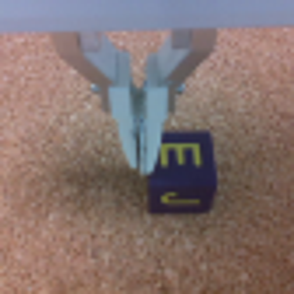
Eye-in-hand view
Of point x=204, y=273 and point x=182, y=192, point x=204, y=273 is lower.
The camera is 7.8 inches above the work surface.
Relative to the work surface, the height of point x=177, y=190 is 1.1 inches.
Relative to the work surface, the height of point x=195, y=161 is 1.4 inches.
